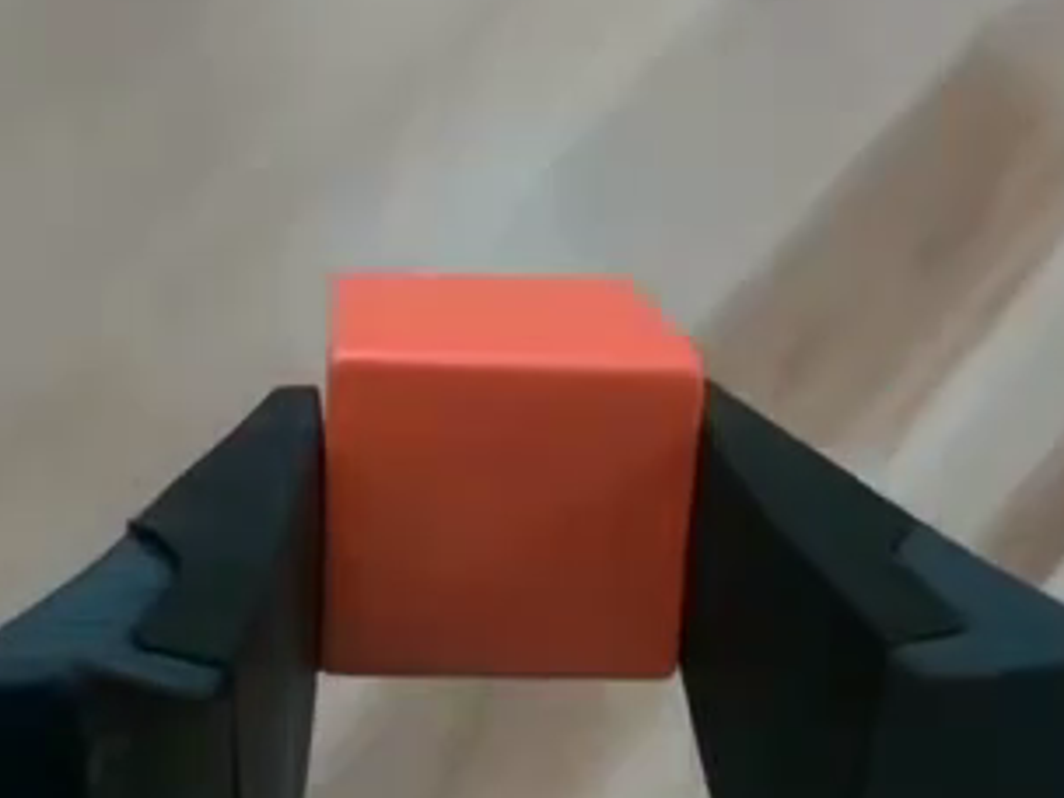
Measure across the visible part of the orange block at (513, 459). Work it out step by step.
True span ≈ 3.6 cm
Endpoints: (510, 672), (516, 277)
Span in pixels = √((516 − 510)² + (672 − 277)²) = 395 px
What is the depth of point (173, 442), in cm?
17.7
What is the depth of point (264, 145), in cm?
18.6
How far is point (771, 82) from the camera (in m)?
0.215
